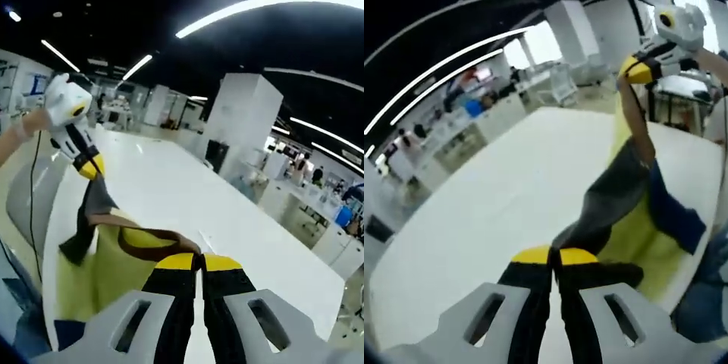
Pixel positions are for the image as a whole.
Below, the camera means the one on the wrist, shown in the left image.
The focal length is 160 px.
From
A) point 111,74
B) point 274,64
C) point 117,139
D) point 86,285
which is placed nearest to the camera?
point 86,285

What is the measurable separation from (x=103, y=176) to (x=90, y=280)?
0.264 metres

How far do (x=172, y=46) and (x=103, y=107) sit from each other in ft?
11.510

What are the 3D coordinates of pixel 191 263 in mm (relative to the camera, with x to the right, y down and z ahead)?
(5, 51, 91)

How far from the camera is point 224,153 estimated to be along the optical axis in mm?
2917

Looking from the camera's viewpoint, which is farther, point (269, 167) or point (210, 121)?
point (210, 121)

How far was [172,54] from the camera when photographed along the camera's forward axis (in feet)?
10.366

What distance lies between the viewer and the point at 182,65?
370.1 cm

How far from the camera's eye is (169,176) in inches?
42.48

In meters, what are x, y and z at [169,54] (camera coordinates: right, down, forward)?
(-0.446, -3.251, 3.153)

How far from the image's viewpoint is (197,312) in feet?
1.013

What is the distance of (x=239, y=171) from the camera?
3102 millimetres

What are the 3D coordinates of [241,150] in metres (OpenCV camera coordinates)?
(1.150, -0.620, 2.945)

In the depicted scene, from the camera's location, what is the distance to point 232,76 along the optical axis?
2.894 m

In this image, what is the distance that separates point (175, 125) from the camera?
724.6 centimetres

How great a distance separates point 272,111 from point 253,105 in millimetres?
638

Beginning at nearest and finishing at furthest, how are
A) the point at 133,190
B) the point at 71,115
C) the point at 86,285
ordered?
the point at 71,115, the point at 86,285, the point at 133,190

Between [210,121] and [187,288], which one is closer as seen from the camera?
[187,288]

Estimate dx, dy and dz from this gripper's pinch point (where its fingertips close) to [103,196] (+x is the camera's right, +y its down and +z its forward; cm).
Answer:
(-15.2, -3.3, 11.5)

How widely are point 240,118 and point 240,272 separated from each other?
122.72 inches

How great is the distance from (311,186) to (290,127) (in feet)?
15.409

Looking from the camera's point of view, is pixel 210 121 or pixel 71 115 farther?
pixel 210 121

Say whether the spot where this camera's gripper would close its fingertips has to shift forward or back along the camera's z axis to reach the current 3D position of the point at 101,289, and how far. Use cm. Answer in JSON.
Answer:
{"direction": "forward", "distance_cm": 15.5}

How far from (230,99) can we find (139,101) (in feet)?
16.151

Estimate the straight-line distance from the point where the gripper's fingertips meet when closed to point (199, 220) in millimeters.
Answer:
600

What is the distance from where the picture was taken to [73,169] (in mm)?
741

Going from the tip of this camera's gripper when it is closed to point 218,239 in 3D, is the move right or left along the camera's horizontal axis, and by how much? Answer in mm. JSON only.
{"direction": "right", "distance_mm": 123}
